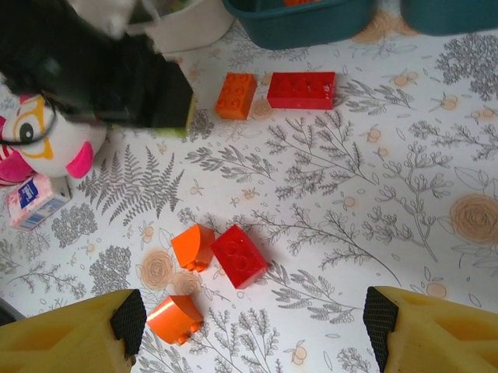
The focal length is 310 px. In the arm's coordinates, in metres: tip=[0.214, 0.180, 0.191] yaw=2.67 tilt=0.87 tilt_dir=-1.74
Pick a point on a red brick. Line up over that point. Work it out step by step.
Red brick: at (239, 255)
Where the gripper would land: (326, 304)
Error right in the image ~ -0.068 m
Error up in the image ~ 0.041 m
Image right, in the arm's axes = (cos(yaw), sin(yaw)) = (cos(2.67), sin(2.67)) = (-0.891, 0.454)
Image up, in the arm's axes = (-sin(yaw), cos(yaw)) = (-0.454, -0.891)
Move = error right * image right + error up * image up = -0.068 * (-0.891, 0.454) + 0.041 * (-0.454, -0.891) = (0.042, -0.067) m
Goal = tip + move = (0.214, 0.180) + (0.042, -0.067) = (0.256, 0.113) m
Length of the move = sqrt(0.042**2 + (-0.067)**2) = 0.079 m
Already lined up (within 0.02 m)? 0.079 >= 0.02, so no
